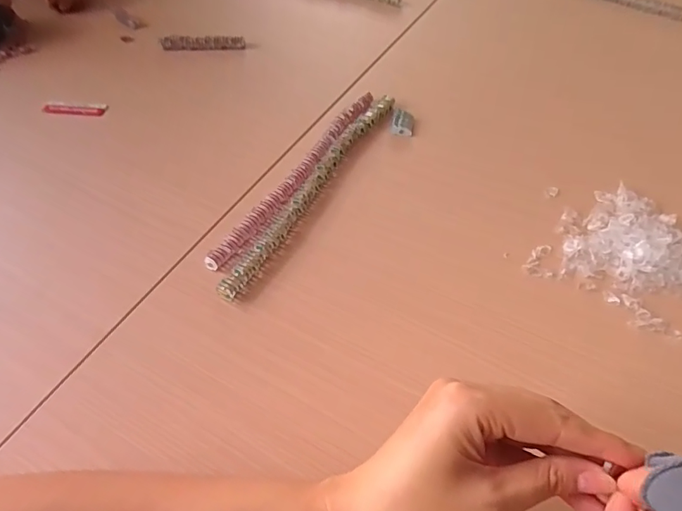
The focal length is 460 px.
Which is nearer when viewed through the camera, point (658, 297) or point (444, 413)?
point (444, 413)

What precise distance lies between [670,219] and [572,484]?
284mm

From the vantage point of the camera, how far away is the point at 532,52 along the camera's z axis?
64.9 centimetres

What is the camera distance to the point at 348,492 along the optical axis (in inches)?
8.52

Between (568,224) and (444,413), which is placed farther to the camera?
(568,224)

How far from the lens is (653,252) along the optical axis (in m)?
0.361

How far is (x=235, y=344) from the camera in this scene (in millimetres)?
342

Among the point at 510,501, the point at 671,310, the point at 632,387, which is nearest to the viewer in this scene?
the point at 510,501

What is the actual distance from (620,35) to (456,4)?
22.5 centimetres

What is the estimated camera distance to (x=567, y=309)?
35.2 cm

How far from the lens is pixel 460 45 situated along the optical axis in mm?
641

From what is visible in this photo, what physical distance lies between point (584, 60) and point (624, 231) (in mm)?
375

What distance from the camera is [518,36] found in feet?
2.121

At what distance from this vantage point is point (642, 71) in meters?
0.623

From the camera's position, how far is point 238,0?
0.676 metres

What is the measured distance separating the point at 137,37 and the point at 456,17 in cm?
43.0

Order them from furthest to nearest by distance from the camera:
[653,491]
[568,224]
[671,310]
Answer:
[568,224] > [671,310] > [653,491]

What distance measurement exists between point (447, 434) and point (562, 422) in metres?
0.052

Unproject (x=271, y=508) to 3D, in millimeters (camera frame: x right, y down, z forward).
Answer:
(-32, 115, 210)

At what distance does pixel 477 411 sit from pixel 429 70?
1.769 ft

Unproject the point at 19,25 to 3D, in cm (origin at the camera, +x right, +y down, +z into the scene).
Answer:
(-42.5, -30.4, 61.4)

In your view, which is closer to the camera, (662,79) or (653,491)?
(653,491)

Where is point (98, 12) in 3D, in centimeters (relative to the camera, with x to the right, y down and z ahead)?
(-34.0, -34.1, 65.1)
